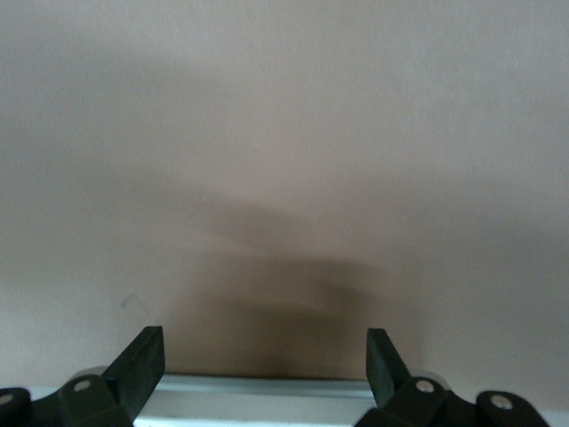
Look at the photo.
In camera coordinates, the spot at pixel [438, 373] has a depth of 312 mm.
In this image, the depth of the spot at pixel [105, 62] is roughly 229 mm.
The spot at pixel [196, 206] lies at roughly 263 mm from the camera.
Out of the spot at pixel [551, 78] and the spot at pixel [128, 321], the one further from the camera is the spot at pixel [128, 321].
The straight-line distance between the spot at pixel [551, 78] and the spot at pixel [128, 321] is 371 mm.
As the crow flies, the spot at pixel [438, 373] to the spot at pixel [209, 64] is 320 mm.
The spot at pixel [452, 156] sits 240 mm from the camera.
